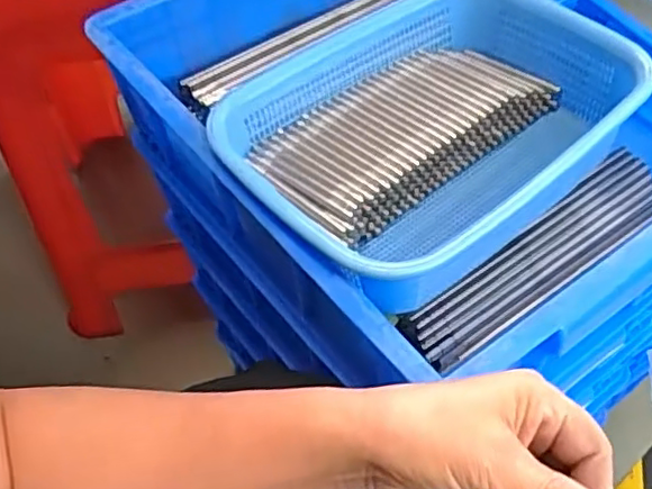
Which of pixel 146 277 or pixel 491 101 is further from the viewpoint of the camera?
pixel 146 277

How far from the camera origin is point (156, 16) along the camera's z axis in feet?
1.916

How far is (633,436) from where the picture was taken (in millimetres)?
997

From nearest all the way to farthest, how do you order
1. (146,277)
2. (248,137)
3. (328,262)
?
1. (328,262)
2. (248,137)
3. (146,277)

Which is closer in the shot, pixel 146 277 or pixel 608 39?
pixel 608 39

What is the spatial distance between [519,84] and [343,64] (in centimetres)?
13.8

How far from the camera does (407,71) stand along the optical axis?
0.567m

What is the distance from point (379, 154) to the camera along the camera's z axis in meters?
0.503

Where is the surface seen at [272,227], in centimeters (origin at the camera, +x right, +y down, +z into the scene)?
(-2.9, -0.7, 43.3)

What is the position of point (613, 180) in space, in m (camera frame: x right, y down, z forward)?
(0.226, -0.049, 0.524)

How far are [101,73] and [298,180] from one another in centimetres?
68.5

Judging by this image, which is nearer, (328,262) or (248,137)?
(328,262)

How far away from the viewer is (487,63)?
0.577 m

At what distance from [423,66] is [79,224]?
1.586 ft

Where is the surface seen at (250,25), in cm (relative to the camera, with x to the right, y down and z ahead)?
(-5.6, -17.7, 63.6)

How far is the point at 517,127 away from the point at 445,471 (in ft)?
1.153

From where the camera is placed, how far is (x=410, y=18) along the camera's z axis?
57.2 centimetres

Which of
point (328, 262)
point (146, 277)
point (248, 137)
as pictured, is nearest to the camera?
point (328, 262)

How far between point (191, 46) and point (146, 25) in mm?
39

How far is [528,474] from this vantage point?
272 millimetres

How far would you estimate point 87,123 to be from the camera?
1.167 meters

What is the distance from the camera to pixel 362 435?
294mm

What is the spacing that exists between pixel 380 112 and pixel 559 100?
5.84 inches
